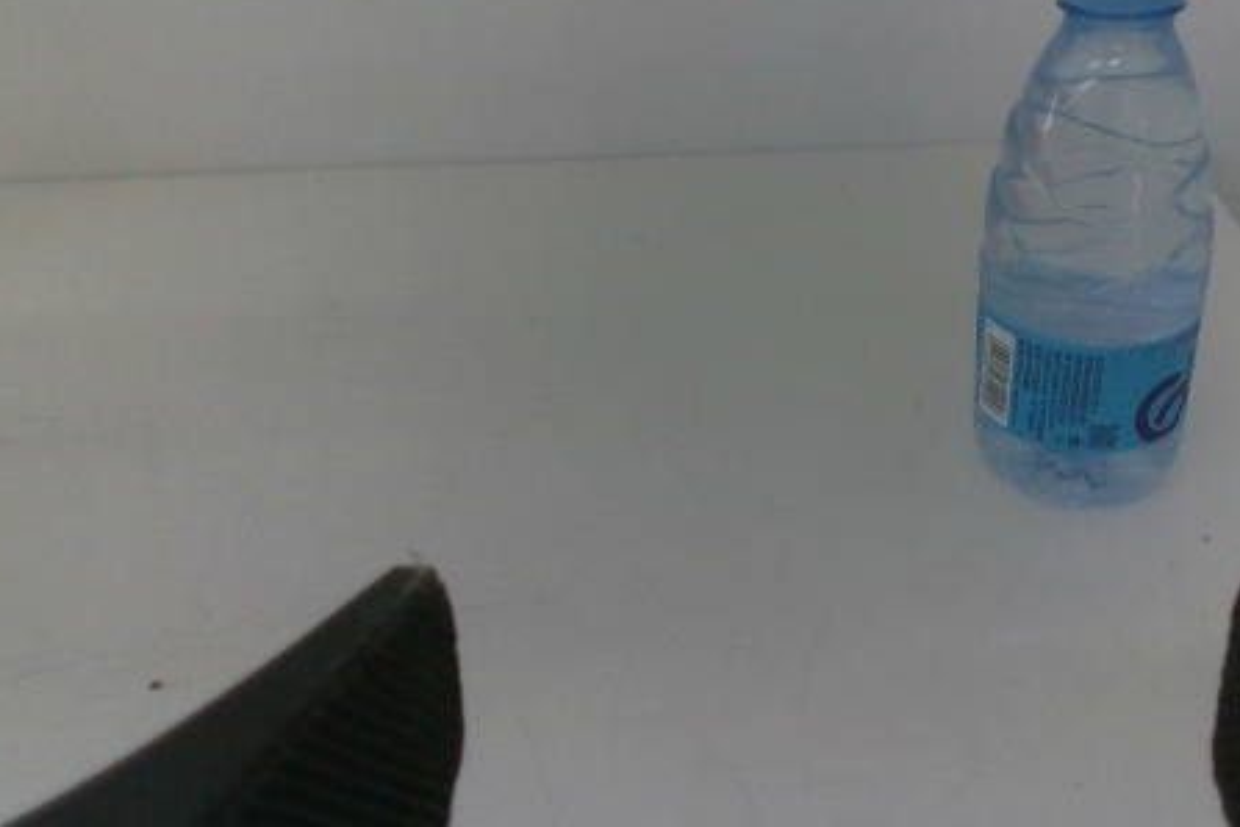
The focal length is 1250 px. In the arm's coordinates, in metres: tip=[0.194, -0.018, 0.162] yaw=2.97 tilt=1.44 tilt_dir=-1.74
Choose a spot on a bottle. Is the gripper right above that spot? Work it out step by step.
Bottle: pixel (1097, 206)
Where the gripper would land: below the picture
Gap right in the picture ≈ 0.080 m
Gap up in the picture ≈ 0.229 m
Picture right, in the arm's axes = (cos(yaw), sin(yaw)) = (cos(2.97), sin(2.97)) = (-0.985, 0.171)
Picture up, in the arm's axes = (-sin(yaw), cos(yaw)) = (-0.171, -0.985)
Move = gap right * picture right + gap up * picture up = 0.080 * (-0.985, 0.171) + 0.229 * (-0.171, -0.985) = (-0.118, -0.212) m
Target = tip + move = (0.194, -0.018) + (-0.118, -0.212) = (0.076, -0.230) m
Distance to move = sqrt((-0.118)^2 + (-0.212)^2) = 0.243 m
Lined up (within 0.02 m)? 0.243 >= 0.02, so no
